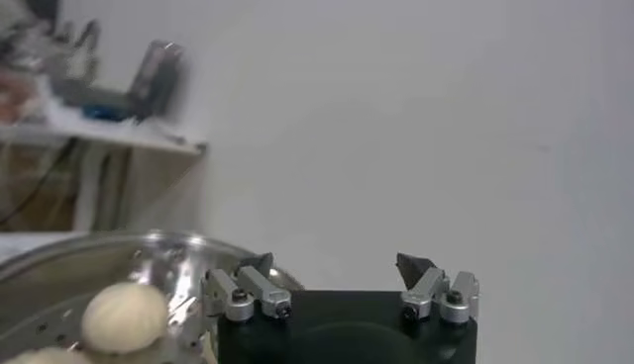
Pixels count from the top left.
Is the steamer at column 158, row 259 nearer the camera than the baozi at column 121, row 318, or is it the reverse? baozi
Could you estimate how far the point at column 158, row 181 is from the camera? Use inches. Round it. 47
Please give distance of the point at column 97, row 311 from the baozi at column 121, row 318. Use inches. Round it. 1
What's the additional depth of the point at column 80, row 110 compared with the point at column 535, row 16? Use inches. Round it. 20
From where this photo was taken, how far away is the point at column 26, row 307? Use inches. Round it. 12
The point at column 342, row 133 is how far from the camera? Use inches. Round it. 22
